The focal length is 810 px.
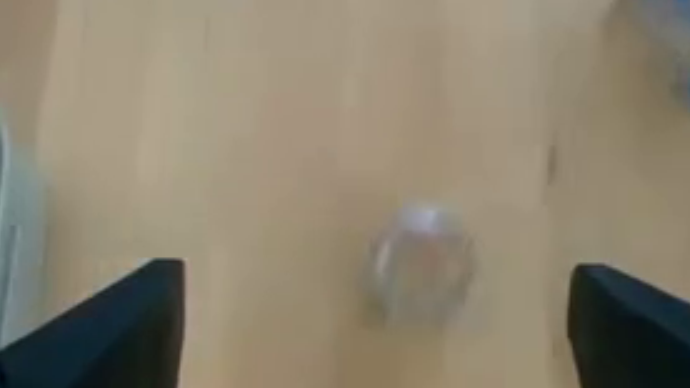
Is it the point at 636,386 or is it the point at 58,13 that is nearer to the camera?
the point at 636,386

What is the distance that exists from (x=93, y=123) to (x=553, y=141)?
215mm

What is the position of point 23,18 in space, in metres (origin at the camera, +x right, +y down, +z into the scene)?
(-0.155, -0.084, 0.378)

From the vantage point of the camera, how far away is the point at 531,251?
14.63 inches

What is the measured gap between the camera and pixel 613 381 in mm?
96

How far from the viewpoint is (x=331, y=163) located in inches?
14.71

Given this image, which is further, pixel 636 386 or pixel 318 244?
pixel 318 244

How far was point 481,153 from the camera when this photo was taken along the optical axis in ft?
1.25

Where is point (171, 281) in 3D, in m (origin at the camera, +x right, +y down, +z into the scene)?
(-0.021, 0.011, 0.098)

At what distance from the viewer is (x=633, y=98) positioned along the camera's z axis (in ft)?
1.28

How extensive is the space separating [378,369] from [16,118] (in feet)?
0.66

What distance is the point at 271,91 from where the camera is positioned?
37.9cm

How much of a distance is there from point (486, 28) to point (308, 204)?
0.12 metres

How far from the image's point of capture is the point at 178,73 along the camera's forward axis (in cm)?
37.8

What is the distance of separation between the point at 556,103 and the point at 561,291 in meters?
0.09

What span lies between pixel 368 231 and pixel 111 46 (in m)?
0.15

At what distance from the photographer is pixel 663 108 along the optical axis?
15.43 inches

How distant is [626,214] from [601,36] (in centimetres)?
8.8

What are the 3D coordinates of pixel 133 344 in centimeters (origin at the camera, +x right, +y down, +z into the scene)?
(-2.2, 1.5, 8.3)

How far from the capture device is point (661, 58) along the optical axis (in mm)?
393
